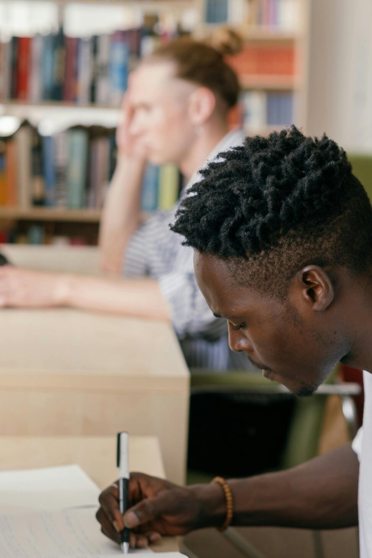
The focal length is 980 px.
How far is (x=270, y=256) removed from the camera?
90 cm

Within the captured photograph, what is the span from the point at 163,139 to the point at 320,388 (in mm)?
635

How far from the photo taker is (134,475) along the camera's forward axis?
46.4 inches

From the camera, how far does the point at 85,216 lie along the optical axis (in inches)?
133

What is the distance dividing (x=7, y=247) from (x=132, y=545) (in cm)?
172

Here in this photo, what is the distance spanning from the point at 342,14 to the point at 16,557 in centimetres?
588

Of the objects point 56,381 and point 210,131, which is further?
point 210,131

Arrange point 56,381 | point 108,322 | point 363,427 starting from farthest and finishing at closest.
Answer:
1. point 108,322
2. point 56,381
3. point 363,427

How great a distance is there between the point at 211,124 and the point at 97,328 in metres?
0.56

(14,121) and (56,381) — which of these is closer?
(56,381)

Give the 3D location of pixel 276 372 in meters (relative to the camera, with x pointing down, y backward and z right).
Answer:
(0.09, -0.97, 0.09)

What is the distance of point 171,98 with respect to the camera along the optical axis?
82.4 inches

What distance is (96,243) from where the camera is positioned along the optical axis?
357cm

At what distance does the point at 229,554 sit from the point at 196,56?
3.96ft

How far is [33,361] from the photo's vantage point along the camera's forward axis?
5.06 feet

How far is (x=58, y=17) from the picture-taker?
3.78 meters

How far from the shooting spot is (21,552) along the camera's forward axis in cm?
103

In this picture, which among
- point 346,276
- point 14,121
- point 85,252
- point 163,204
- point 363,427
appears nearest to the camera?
point 346,276

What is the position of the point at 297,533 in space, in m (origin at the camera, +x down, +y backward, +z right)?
(0.66, -2.55, 0.29)

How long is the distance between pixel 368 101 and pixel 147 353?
17.2ft

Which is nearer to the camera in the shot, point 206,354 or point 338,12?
point 206,354

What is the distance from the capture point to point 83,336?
173cm

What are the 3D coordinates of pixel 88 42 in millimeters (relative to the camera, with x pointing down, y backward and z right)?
(-810, -3324, -332)
